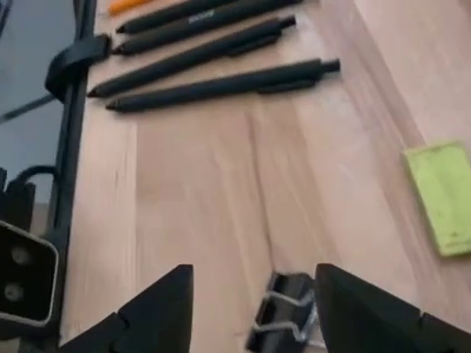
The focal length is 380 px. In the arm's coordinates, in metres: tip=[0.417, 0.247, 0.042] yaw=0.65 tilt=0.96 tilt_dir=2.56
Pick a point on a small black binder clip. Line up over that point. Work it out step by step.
Small black binder clip: pixel (286, 318)
Going straight down, the gripper lands at: (287, 309)
Gap right in the picture: about 0.000 m
Gap up in the picture: about -0.002 m
Picture right, in the arm's axes = (cos(yaw), sin(yaw)) = (cos(0.65), sin(0.65)) = (0.796, 0.605)
Picture up, in the arm's axes = (-sin(yaw), cos(yaw)) = (-0.605, 0.796)
Move = gap right * picture right + gap up * picture up = 0.000 * (0.796, 0.605) + (-0.002) * (-0.605, 0.796) = (0.001, -0.002) m
Target = tip + move = (0.417, 0.247) + (0.001, -0.002) = (0.418, 0.245) m
Distance to move = sqrt(0.001^2 + (-0.002)^2) = 0.002 m
Lined up already (within 0.02 m)? 0.002 < 0.02, so yes
